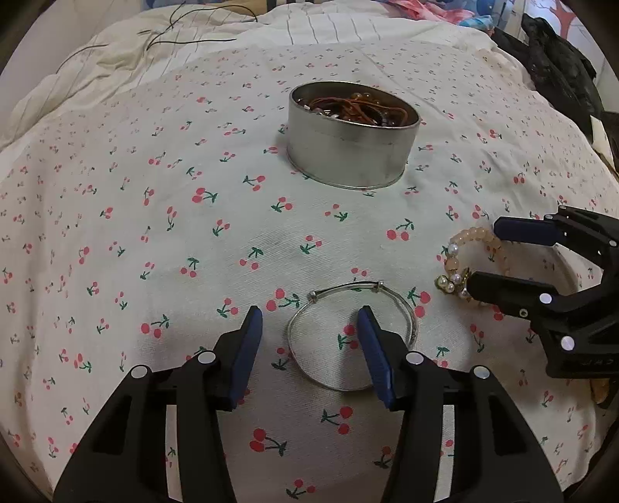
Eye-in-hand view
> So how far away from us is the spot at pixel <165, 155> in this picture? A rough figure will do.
~17 cm.
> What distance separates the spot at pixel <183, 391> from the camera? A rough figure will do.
~6 cm.
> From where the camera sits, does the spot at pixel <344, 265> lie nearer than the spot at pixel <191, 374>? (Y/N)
N.
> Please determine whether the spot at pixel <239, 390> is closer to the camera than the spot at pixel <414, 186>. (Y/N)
Y.
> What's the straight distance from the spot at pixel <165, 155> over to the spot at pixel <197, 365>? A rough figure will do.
~19 cm.
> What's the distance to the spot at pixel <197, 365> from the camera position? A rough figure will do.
~7 cm.
